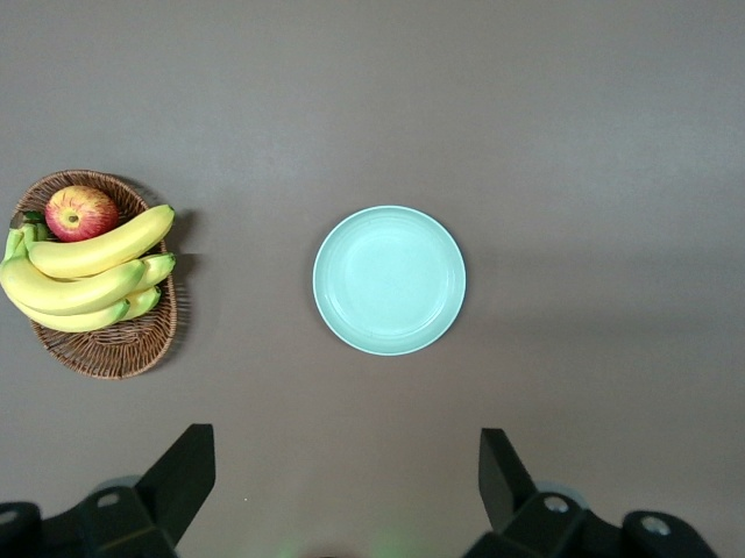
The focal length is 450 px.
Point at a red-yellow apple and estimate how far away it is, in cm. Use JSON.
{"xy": [78, 214], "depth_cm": 53.5}
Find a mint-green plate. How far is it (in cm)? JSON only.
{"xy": [389, 270], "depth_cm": 60.7}
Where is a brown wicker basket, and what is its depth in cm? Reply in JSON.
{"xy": [120, 351], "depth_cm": 62.9}
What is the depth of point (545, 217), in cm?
59.4
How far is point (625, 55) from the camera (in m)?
0.556
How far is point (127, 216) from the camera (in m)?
0.595
